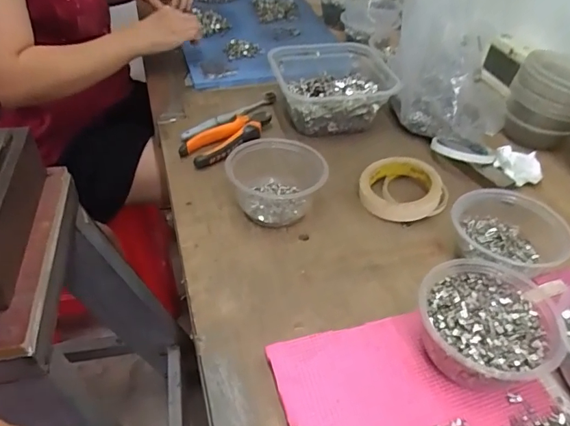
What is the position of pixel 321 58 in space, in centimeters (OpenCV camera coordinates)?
(6.0, -25.4, 76.9)

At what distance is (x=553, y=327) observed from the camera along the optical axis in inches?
15.37

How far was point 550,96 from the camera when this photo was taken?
0.632m

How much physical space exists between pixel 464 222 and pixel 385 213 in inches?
3.55

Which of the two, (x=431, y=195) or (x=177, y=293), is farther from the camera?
(x=177, y=293)

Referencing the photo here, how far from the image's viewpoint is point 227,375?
1.354 feet

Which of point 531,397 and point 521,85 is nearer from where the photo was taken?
point 531,397

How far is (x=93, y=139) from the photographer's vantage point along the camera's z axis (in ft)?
3.019

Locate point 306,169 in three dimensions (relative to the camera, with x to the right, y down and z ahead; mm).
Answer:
(27, -55, 585)

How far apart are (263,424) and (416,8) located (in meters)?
0.557

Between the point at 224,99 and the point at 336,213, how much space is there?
309 mm

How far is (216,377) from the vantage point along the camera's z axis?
411 mm

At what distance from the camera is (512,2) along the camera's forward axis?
80.3 centimetres

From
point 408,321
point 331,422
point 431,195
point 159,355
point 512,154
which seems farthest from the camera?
point 159,355

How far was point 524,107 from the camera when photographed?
0.654m

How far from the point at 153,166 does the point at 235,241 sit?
443 millimetres

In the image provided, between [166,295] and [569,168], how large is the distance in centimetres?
94.0

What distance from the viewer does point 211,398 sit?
397mm

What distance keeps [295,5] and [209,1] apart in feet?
0.700

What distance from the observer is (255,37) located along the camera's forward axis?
950 mm

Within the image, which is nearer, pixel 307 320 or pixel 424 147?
pixel 307 320

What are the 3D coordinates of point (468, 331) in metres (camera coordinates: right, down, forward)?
(0.150, 0.097, 0.382)

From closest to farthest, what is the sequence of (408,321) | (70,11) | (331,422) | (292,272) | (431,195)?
(331,422)
(408,321)
(292,272)
(431,195)
(70,11)
